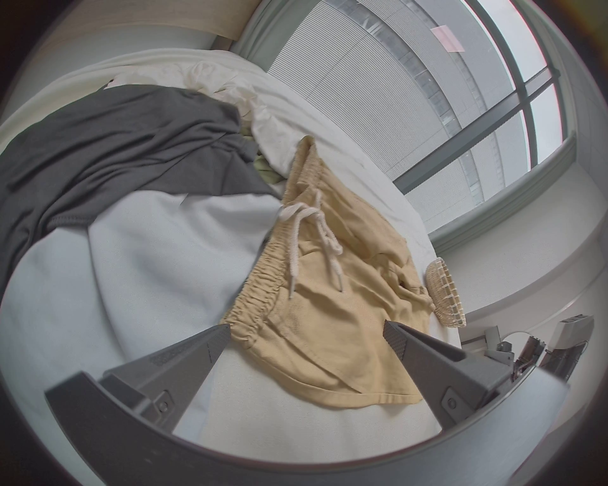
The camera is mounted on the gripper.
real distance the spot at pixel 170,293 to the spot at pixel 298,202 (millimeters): 145
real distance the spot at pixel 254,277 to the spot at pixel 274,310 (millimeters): 32
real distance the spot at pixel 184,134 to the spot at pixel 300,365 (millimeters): 222
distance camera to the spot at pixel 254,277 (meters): 0.135
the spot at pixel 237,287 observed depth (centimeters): 12.9
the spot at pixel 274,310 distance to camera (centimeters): 13.1
